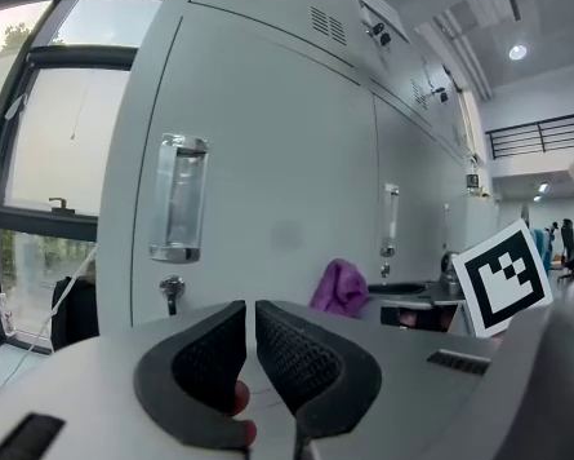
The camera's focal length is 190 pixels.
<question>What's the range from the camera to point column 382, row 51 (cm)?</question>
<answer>Roughly 29.6 centimeters</answer>
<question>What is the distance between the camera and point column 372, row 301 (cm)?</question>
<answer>Roughly 18.4 centimeters</answer>
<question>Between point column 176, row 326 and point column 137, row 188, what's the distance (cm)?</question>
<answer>Roughly 11.4 centimeters</answer>
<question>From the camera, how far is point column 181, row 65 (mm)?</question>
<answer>Roughly 126 millimeters</answer>
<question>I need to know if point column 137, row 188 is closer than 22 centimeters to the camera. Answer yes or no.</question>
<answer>Yes</answer>
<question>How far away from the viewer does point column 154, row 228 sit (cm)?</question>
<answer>Roughly 13.3 centimeters</answer>
